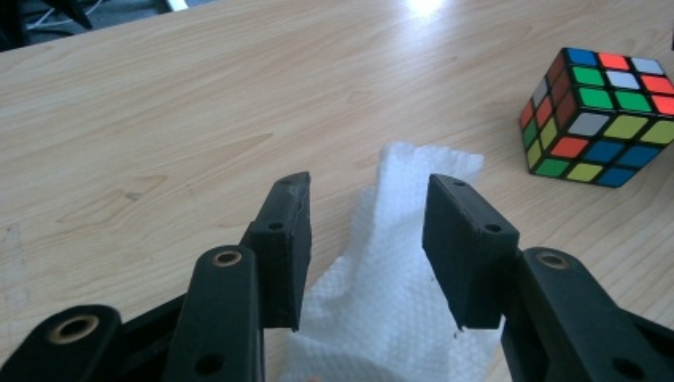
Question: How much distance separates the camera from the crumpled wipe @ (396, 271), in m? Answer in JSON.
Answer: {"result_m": 0.172}

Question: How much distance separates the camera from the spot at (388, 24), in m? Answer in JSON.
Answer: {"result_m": 0.323}

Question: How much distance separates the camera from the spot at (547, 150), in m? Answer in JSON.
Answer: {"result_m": 0.205}

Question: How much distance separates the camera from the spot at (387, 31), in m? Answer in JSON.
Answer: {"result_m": 0.317}

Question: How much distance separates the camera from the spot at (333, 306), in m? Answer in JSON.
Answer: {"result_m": 0.168}

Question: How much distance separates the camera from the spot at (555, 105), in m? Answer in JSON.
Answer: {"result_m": 0.203}

